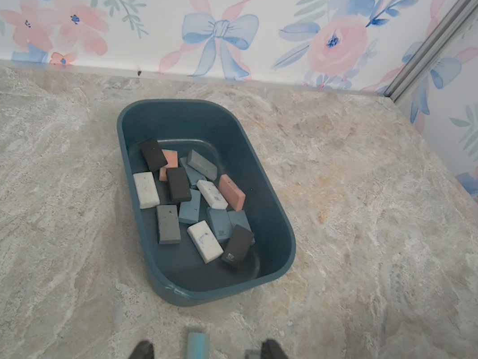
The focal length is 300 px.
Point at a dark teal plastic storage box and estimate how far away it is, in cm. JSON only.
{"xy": [186, 124], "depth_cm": 43.2}
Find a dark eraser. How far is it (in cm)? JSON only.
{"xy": [240, 238], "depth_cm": 35.8}
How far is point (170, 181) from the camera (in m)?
0.376
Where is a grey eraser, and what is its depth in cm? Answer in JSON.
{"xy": [166, 210], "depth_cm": 36.0}
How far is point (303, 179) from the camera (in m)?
0.484
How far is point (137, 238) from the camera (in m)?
0.345
